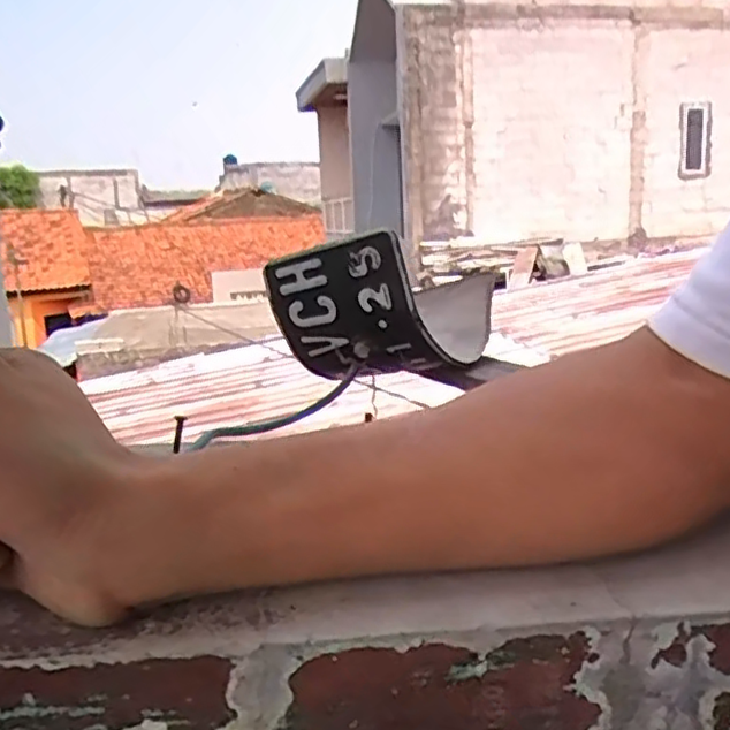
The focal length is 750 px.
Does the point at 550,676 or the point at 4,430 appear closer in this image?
the point at 4,430

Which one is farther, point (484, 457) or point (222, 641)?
point (484, 457)

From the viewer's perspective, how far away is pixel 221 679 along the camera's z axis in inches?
9.32

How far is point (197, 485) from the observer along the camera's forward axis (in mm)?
237

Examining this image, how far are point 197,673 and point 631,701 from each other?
0.472ft

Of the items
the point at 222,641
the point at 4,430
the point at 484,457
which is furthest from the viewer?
the point at 484,457

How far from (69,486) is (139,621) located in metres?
0.059

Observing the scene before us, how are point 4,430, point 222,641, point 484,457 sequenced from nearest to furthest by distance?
point 4,430 < point 222,641 < point 484,457

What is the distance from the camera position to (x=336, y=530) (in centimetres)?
25.3

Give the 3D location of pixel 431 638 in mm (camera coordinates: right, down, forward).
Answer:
(21, 88, 241)

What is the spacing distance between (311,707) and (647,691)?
0.368 feet

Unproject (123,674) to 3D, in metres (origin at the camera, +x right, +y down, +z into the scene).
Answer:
(-0.075, 0.096, 0.233)

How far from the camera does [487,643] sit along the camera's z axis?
24.3 cm

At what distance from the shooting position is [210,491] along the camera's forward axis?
0.782ft

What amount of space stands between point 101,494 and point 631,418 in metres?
0.189

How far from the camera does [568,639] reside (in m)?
0.245

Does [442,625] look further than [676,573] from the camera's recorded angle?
No

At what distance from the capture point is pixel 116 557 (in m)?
0.232

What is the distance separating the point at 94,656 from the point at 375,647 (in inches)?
3.45

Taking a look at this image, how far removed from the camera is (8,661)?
23.1cm

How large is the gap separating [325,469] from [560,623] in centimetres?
9.2

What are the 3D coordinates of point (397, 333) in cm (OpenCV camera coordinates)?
(2.3, -2.2, 52.6)

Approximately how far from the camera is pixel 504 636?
0.796ft
